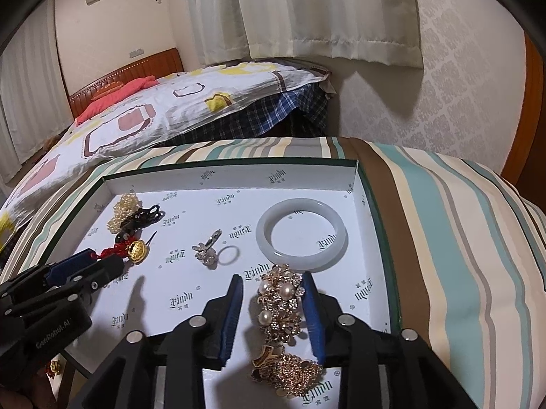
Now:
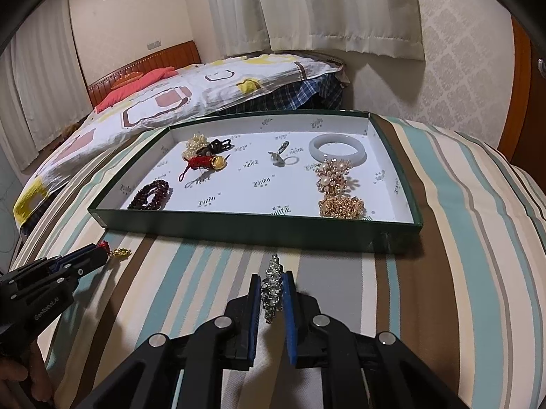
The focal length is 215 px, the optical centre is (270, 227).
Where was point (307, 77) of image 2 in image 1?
[287, 88]
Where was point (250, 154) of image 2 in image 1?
[178, 235]
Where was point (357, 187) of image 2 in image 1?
hidden
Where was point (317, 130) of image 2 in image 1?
[278, 186]
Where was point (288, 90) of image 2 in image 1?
[265, 104]
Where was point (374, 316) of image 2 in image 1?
out of view
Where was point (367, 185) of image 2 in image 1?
hidden
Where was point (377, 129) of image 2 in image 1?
[368, 197]
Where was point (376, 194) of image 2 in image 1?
hidden
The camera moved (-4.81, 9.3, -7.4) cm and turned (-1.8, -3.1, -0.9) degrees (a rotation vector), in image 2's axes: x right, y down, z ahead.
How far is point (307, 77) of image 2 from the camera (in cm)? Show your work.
Match in image 1: (287, 88)
Lens distortion: too large to triangulate
Depth ≈ 68.3 cm
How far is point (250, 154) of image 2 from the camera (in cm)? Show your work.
Match in image 1: (178, 235)
Lens distortion: too large to triangulate
Depth ≈ 26.0 cm
